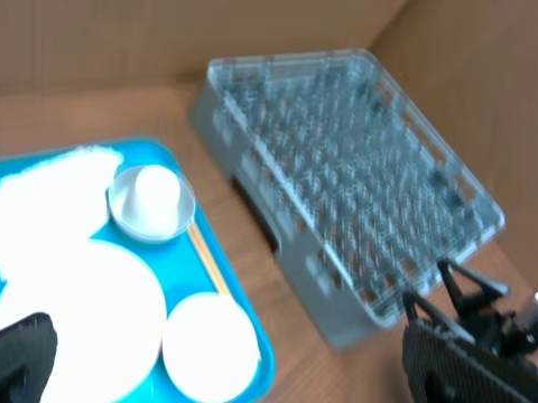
how far ahead of the gripper tips is the teal tray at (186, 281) along its axis
A: 637 millimetres
B: 1196 millimetres
C: 2245 millimetres
D: 339 millimetres
D
Before grasping the white napkin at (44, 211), does the gripper need to go left?
A: Yes
B: No
A
How far do the fingertips need to slide left or right to match up with the teal tray?
A: right: 62 millimetres
B: left: 62 millimetres
B
I need the approach-axis distance from the fingertips to the white napkin.
A: 187 millimetres
B: 323 millimetres
B
